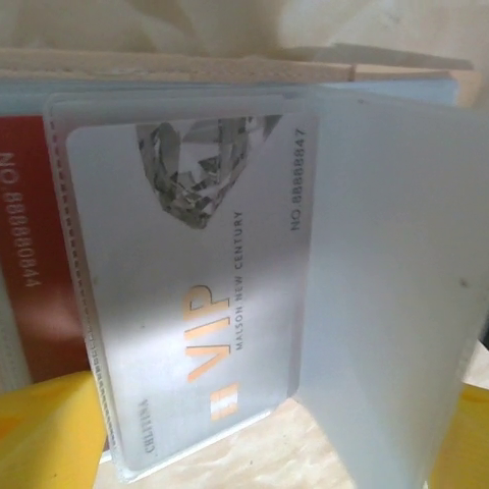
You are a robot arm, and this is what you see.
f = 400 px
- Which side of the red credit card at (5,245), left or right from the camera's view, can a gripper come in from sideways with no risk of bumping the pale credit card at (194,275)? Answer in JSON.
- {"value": "left"}
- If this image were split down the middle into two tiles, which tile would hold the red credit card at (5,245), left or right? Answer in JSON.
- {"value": "left"}
